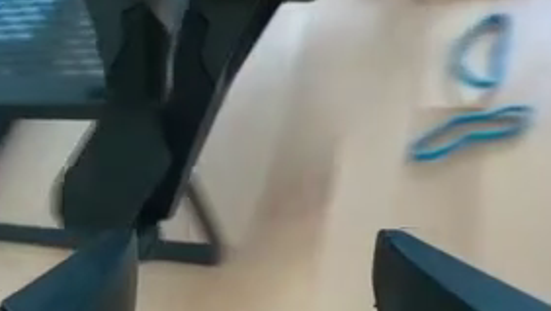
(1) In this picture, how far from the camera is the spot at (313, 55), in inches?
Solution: 20in.
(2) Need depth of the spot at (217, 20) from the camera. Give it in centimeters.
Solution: 15cm.
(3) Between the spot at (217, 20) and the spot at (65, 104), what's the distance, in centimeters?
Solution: 18cm.
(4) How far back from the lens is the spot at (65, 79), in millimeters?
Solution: 319mm.
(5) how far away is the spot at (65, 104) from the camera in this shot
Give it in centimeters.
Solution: 31cm.
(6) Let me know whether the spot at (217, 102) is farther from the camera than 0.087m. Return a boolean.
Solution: True
